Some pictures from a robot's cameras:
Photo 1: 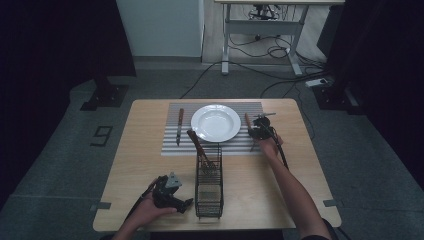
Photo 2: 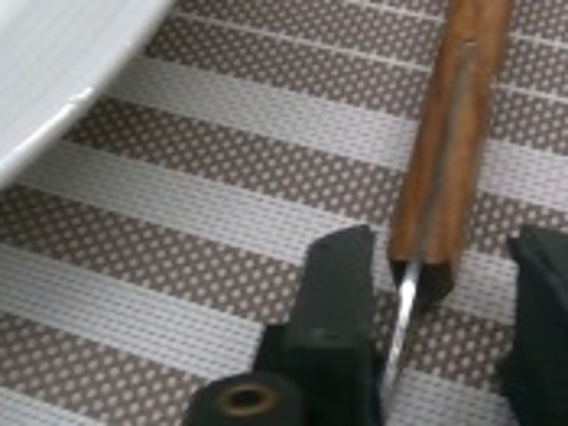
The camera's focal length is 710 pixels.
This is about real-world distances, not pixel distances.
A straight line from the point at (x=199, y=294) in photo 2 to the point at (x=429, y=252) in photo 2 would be 4.6 cm long.
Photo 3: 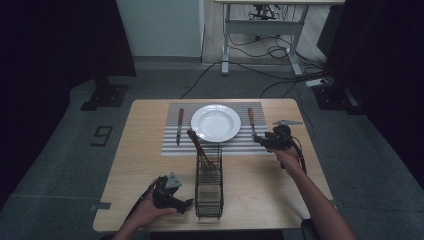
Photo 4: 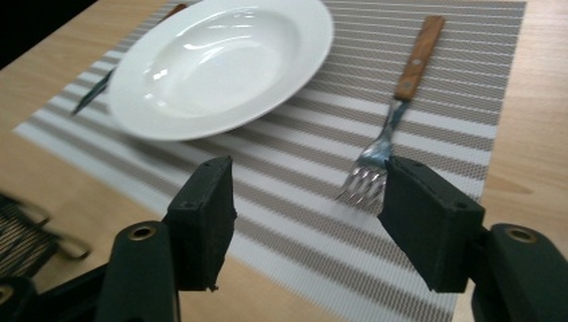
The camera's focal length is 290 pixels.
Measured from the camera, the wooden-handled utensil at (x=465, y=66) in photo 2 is 10.3 cm away.
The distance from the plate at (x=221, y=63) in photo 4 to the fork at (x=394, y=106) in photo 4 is 17.7 cm.
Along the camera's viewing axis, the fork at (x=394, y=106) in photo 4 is 22.0 cm out.
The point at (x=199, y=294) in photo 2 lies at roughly 12.2 cm from the camera.
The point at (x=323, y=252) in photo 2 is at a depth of 9.0 cm.
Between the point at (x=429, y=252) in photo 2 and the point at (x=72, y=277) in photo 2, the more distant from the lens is the point at (x=72, y=277) in photo 2.
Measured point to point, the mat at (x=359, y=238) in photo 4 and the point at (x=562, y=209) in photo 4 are 10.8 cm apart.
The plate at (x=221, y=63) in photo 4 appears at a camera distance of 29.8 cm.
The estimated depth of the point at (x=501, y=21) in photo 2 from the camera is 11.2 cm.
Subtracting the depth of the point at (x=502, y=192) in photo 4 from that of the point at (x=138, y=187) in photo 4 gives 6.9 cm.
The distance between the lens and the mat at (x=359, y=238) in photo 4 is 17.1 cm.
